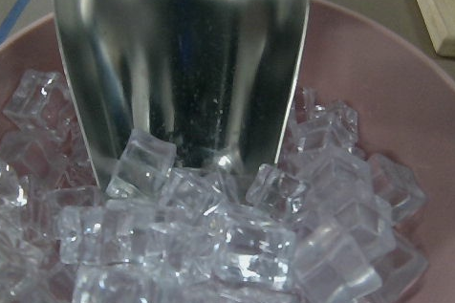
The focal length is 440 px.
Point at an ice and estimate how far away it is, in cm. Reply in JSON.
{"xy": [396, 185], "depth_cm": 19.4}
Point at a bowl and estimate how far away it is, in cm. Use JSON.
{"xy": [417, 118], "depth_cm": 20.0}
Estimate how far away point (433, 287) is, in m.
0.162
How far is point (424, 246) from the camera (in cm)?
18.2
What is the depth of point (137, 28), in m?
0.157
